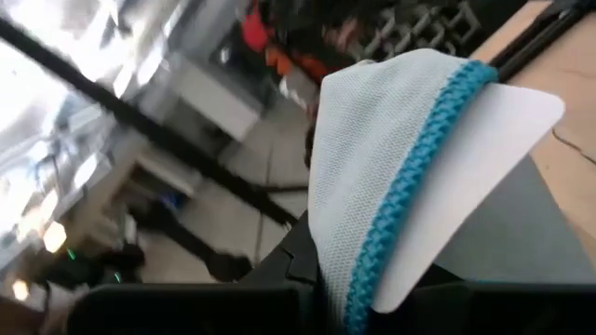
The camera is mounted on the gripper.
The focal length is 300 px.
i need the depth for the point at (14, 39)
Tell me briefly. Roughly 54.5 cm.
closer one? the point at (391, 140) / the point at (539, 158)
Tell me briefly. The point at (391, 140) is in front.
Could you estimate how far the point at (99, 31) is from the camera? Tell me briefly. It's about 359.5 cm away.
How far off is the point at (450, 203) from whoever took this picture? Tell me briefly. I'd estimate 6.0 cm.
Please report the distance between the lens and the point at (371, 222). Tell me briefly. I'd estimate 6.5 cm.
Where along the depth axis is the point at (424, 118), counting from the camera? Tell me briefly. About 6.5 cm.
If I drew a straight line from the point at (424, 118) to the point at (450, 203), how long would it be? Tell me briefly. Just about 1.9 cm.
